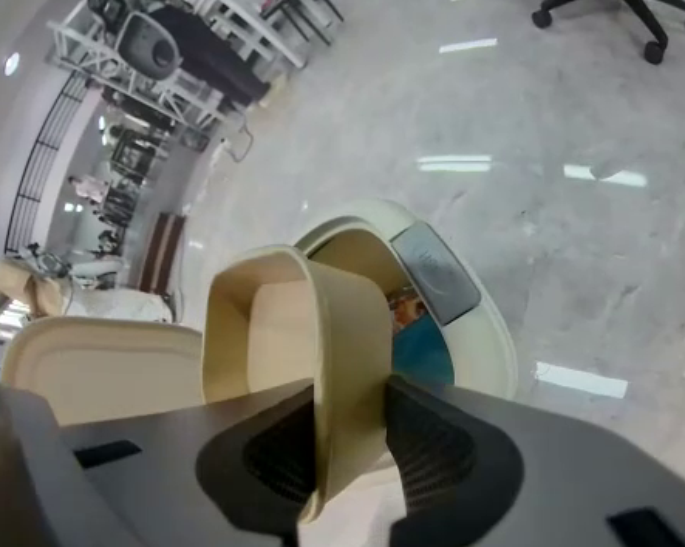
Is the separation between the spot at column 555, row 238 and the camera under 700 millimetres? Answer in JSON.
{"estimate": true}
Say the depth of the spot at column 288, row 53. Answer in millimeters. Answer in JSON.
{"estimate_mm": 1047}
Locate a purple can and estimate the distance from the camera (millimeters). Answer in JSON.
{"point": null, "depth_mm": null}
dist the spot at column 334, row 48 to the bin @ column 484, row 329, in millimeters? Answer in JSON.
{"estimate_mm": 1564}
